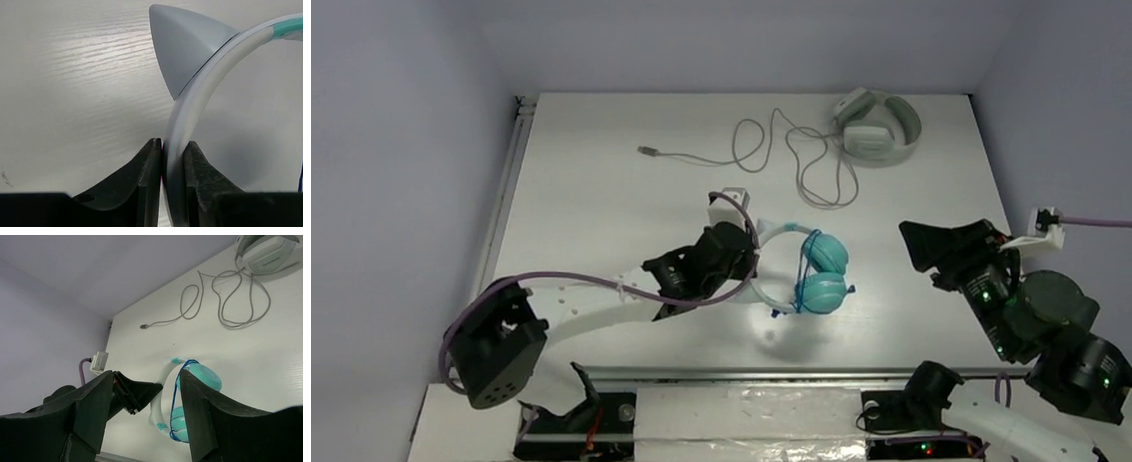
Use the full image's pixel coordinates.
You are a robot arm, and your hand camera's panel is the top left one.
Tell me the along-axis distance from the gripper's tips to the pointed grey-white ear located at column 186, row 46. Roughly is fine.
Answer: 24 millimeters
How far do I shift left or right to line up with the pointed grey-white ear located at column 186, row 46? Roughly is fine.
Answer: 7 millimeters right
